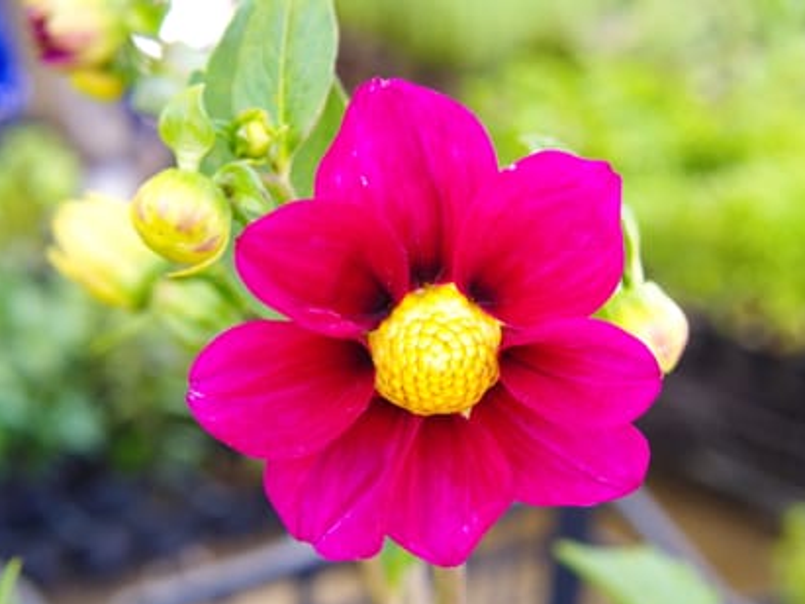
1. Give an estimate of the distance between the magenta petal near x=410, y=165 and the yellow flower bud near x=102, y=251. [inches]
4.3
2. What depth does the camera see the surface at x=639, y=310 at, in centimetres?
34.7
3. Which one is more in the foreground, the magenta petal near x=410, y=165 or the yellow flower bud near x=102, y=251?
magenta petal
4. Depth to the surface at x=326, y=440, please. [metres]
0.325
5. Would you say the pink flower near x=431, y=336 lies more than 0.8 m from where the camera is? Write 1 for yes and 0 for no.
0
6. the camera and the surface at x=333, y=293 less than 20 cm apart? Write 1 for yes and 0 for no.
0
